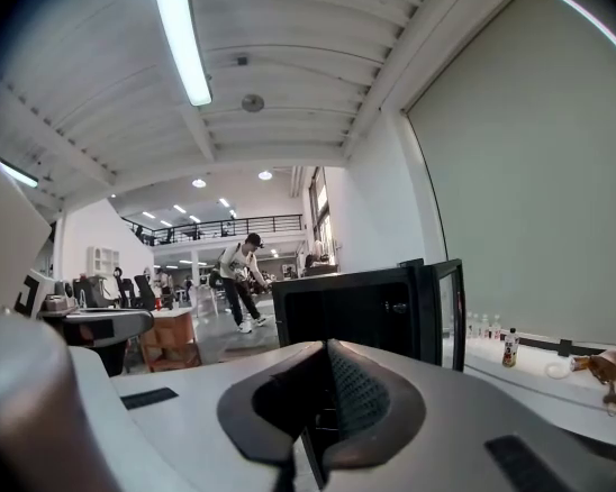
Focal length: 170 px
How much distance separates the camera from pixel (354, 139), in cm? 222.9 centimetres
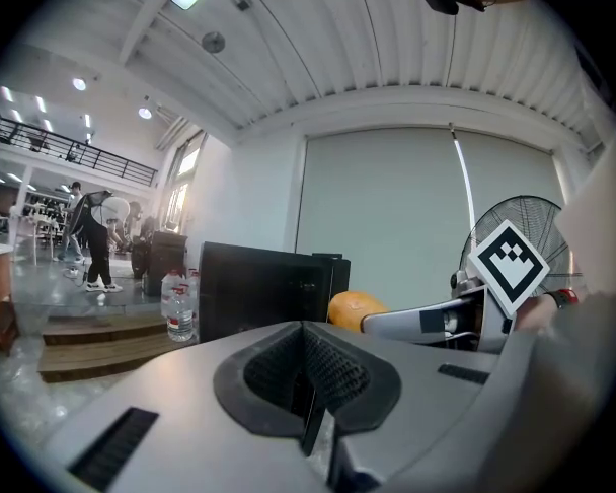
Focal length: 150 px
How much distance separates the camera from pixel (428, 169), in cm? 130.1 centimetres
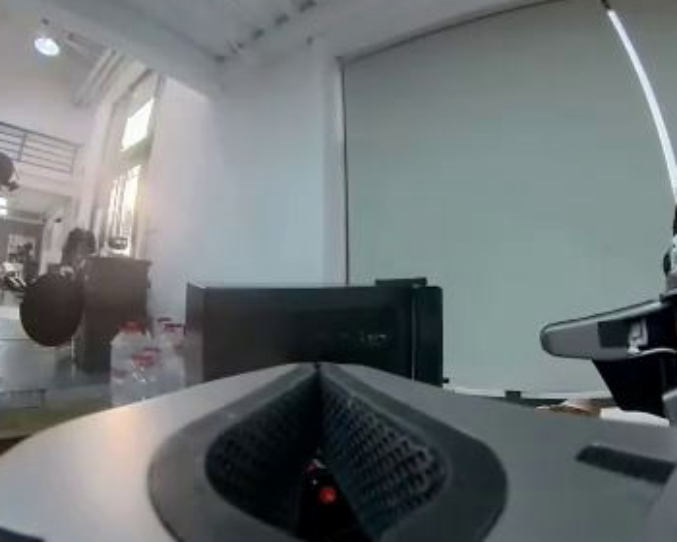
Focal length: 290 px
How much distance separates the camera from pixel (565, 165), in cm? 125.4 centimetres
